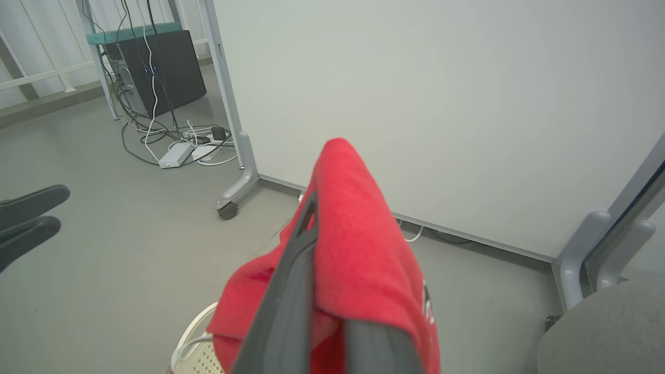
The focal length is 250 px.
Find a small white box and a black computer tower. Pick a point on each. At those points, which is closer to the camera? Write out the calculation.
Small white box: at (181, 149), depth ≈ 119.4 cm
Black computer tower: at (178, 79), depth ≈ 169.9 cm
Compare the depths: 119.4 < 169.9
Closer: small white box
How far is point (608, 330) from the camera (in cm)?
28.3
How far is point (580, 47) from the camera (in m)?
0.39
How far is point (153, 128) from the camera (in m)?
1.47
